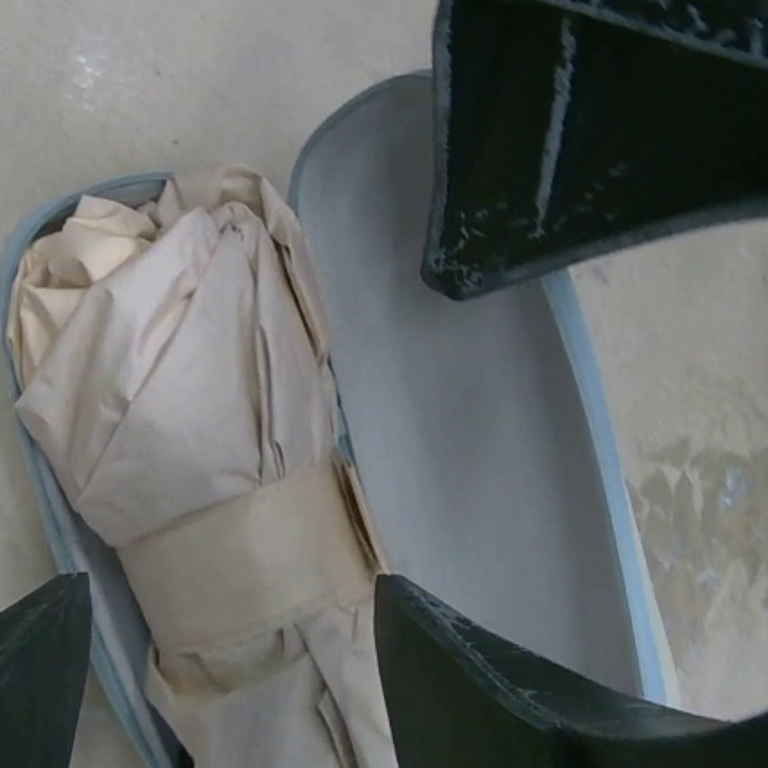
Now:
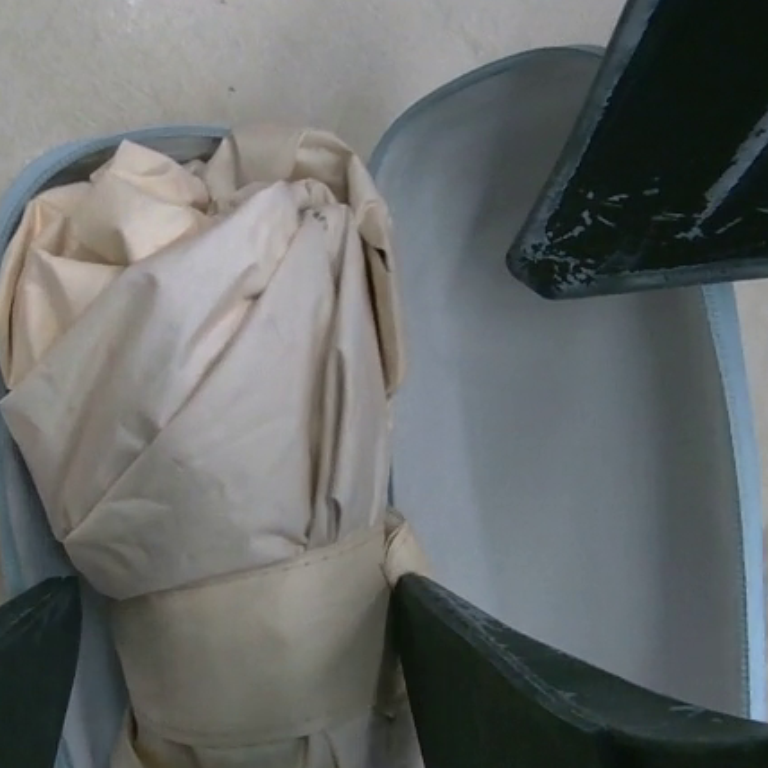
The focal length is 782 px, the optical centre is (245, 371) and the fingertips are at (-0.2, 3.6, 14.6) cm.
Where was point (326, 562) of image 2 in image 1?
[278, 493]
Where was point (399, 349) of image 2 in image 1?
[316, 323]
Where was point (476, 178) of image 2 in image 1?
[382, 181]
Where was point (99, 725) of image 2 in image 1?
[133, 653]
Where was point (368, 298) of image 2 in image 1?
[285, 285]
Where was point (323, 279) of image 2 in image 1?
[244, 274]
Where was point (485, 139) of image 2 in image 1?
[383, 149]
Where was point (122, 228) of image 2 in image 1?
[83, 260]
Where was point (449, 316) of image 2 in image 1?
[394, 319]
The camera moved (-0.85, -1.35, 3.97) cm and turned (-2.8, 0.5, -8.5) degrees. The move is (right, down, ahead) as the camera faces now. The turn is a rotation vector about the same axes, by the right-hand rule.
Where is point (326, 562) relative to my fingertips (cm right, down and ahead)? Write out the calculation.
In image 1: (278, 493)
Lens distortion: small
Without the rotation = (278, 493) rotated by (2.8, -0.5, 8.5) degrees = (256, 457)
Parallax in y = 457 - 562 = -105 px
Pixels from centre = 457 - 371 = 86 px
Depth = (focal length · move down - pixels from centre · move ahead) / parallax = (782 · (-1.35) - 86 · 3.97) / (-105) = (-1055.7 - 341.42) / (-105) = -1397.12 / (-105) = 13.3 cm
Right of the camera = (x - centre x) · depth / focal length = (326 - 245) · 13.3 / 782 = 1.4 cm
Down from the camera = (y - centre y) · depth / focal length = (562 - 371) · 13.3 / 782 = 3.2 cm
From the fingertips = (right, down, depth) - fingertips = (1.4, 3.2, 13.3) - (-0.2, 3.6, 14.6) = (1.6, -0.4, -1.3) cm
Between the fingers? maybe
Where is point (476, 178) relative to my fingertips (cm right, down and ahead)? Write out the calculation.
In image 1: (382, 181)
Lens distortion: small
Without the rotation = (382, 181) rotated by (2.8, -0.5, 8.5) degrees = (406, 163)
Parallax in x = 406 - 476 = -70 px
Pixels from centre = 406 - 245 = 161 px
Depth = (focal length · move right - pixels from centre · move ahead) / parallax = (782 · (-0.85) - 161 · 3.97) / (-70) = (-664.7 - 639.17) / (-70) = -1303.87 / (-70) = 18.6 cm
Right of the camera = (x - centre x) · depth / focal length = (476 - 245) · 18.6 / 782 = 5.5 cm
Down from the camera = (y - centre y) · depth / focal length = (178 - 371) · 18.6 / 782 = -4.6 cm
From the fingertips = (right, down, depth) - fingertips = (5.5, -4.6, 18.6) - (-0.2, 3.6, 14.6) = (5.7, -8.2, 4.0) cm
Between the fingers? no
